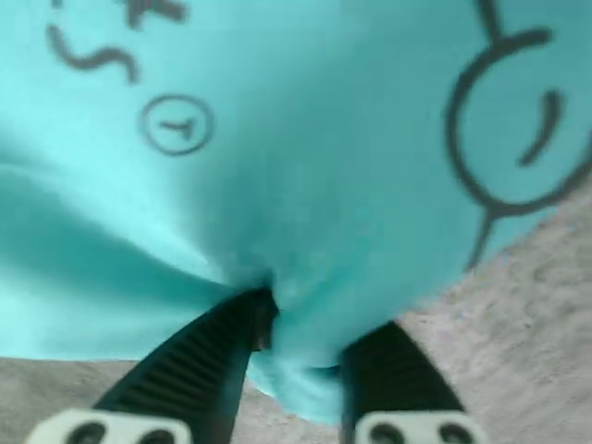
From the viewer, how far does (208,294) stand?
0.431 ft

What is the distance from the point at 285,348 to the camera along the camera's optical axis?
0.394ft

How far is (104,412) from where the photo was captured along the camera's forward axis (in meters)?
0.07

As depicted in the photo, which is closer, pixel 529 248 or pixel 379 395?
pixel 379 395

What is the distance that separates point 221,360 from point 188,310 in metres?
0.04

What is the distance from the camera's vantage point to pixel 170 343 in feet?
0.32

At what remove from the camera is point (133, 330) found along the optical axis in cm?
13.2

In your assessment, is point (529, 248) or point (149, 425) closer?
point (149, 425)

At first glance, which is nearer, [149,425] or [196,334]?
[149,425]

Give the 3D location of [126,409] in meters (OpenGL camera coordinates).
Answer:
(-0.033, -0.035, -0.078)

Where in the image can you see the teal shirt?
(305, 166)

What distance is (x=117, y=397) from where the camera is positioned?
0.263ft

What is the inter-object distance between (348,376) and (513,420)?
13.3 cm

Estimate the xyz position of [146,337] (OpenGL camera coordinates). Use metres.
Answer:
(-0.050, -0.036, -0.133)

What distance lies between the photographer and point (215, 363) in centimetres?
9.4

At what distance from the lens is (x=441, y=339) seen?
0.441 ft

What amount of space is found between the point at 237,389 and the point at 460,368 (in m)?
0.09
